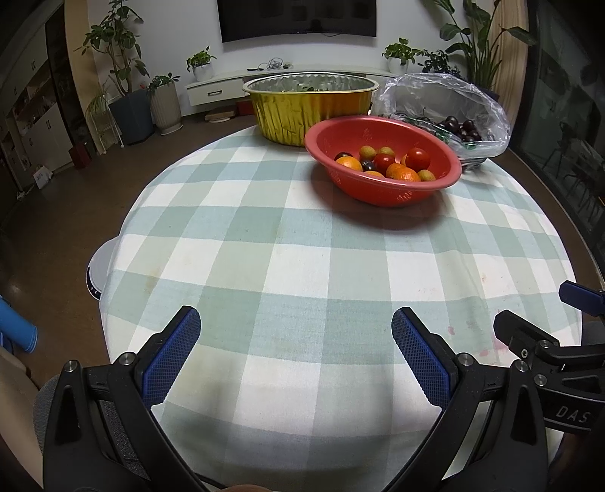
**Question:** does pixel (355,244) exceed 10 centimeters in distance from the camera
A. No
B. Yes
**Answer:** B. Yes

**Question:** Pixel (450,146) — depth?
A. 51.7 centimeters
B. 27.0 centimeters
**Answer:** B. 27.0 centimeters

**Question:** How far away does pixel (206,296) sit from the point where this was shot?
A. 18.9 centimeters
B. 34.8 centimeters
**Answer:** A. 18.9 centimeters

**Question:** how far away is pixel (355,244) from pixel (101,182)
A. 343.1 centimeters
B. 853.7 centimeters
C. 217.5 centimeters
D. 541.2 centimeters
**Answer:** C. 217.5 centimeters

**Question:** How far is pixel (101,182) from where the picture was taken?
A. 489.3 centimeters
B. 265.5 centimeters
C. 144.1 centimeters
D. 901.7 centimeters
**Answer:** C. 144.1 centimeters

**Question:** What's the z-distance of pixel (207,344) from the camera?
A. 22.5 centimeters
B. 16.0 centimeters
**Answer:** B. 16.0 centimeters

